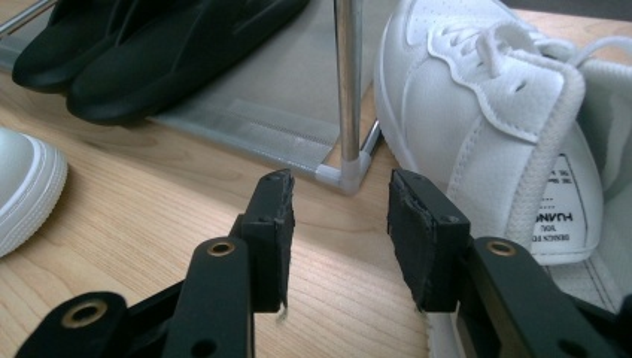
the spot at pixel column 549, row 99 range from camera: 0.09m.
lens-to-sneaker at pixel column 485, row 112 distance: 0.10m.
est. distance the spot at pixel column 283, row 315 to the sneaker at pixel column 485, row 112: 0.14m.
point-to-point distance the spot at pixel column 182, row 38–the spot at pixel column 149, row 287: 0.19m.
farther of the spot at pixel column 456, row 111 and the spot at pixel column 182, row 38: The spot at pixel column 182, row 38.
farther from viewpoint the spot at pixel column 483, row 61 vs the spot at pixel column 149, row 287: The spot at pixel column 149, row 287.
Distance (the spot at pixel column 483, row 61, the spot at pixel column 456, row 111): 0.02m.
